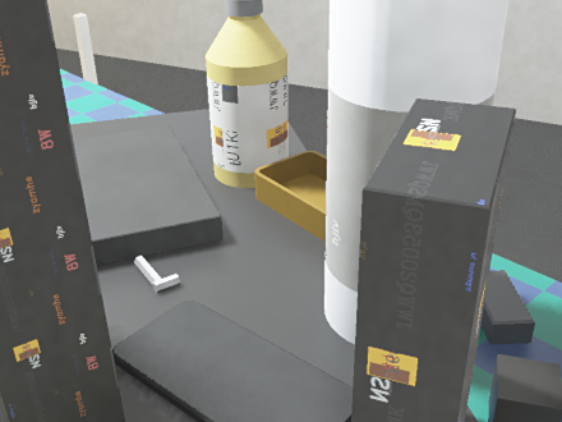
| true distance the bottle at (247, 93) to the box at (422, 308) | 35.1 centimetres |
| depth separation the block at (525, 406) to the bottle at (247, 93) | 22.6 centimetres |
| pixel (473, 316)-pixel (215, 385) closer to camera | pixel (473, 316) |
